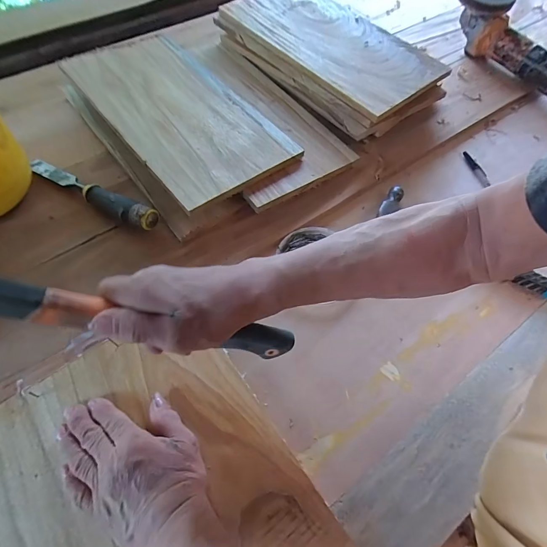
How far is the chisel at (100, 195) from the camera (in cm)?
50.3
